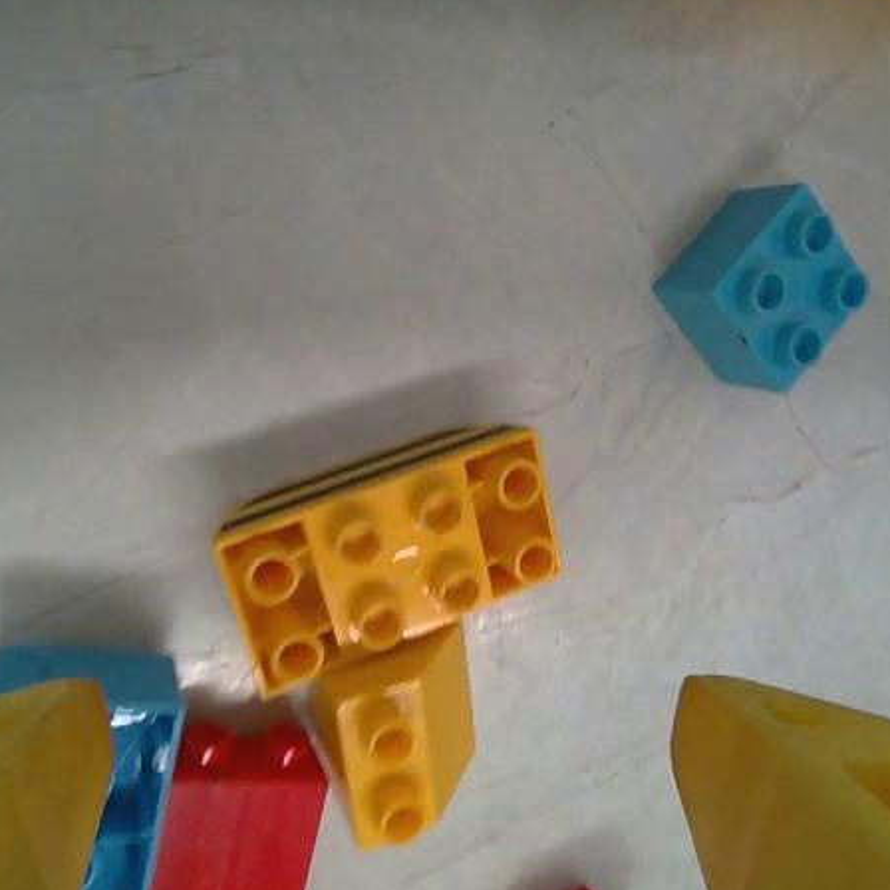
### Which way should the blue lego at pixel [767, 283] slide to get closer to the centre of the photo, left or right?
left

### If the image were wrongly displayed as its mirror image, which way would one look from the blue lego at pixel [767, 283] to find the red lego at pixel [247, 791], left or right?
right

